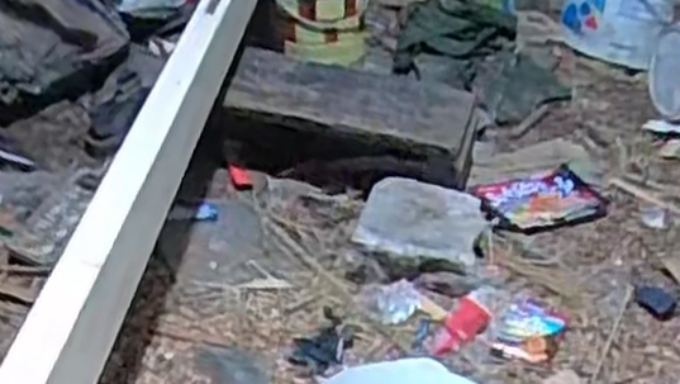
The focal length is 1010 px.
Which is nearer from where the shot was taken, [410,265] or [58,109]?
[410,265]

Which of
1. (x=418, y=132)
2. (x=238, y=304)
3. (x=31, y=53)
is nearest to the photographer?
(x=238, y=304)

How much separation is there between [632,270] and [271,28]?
76.9 centimetres

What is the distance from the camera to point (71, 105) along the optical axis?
168.8cm

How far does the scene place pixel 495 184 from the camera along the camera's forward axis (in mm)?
1657

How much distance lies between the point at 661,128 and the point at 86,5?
1.059 meters

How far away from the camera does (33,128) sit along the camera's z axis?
163.7 cm

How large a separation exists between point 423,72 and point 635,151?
1.330ft

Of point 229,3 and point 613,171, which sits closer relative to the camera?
point 229,3

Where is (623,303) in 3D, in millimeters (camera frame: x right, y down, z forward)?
(406, 160, 1428)

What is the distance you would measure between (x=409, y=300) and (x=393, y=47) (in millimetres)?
699

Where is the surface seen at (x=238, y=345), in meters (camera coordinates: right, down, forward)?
(-0.128, 0.194, 1.290)

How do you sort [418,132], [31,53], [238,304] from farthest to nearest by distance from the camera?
[31,53]
[418,132]
[238,304]

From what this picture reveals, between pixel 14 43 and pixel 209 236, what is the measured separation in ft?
1.628

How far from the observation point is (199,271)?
4.666ft

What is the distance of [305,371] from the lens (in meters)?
1.256

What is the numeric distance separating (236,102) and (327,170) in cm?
20.3

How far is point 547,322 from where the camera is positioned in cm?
137.4

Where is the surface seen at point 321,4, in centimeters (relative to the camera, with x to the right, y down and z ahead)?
(-3.3, -33.3, 179.9)

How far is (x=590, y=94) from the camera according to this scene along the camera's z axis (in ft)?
6.543

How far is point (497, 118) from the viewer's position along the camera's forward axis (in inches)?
72.40

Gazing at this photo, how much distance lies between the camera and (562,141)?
5.913ft

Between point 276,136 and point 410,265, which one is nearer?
point 410,265
